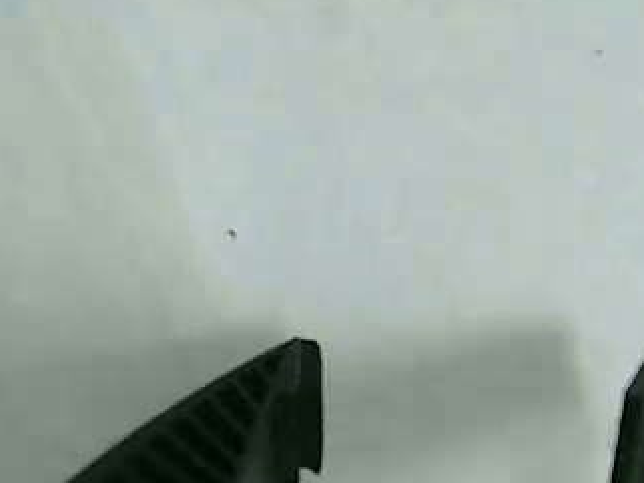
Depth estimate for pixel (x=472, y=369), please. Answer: I'd say 5.1 inches.
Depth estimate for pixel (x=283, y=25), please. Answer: I'd say 4.9 inches.
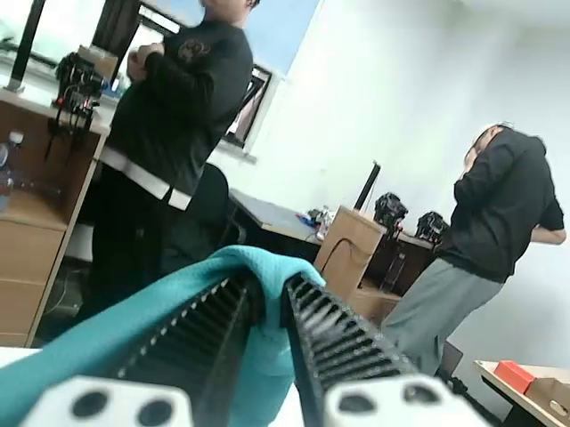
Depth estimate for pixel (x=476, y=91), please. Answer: I'd say 117.8 inches.
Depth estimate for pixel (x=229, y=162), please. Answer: I'd say 105.6 inches.
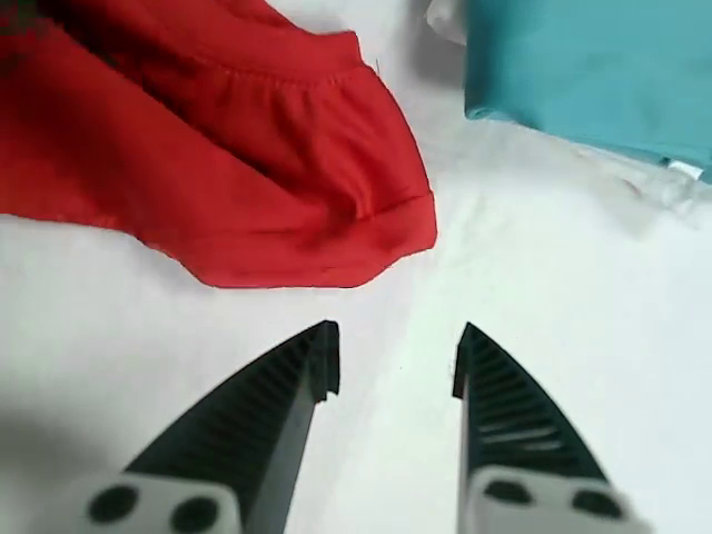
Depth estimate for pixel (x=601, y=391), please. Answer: I'd say 9.9 inches.
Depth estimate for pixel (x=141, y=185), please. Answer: I'd say 7.5 inches.
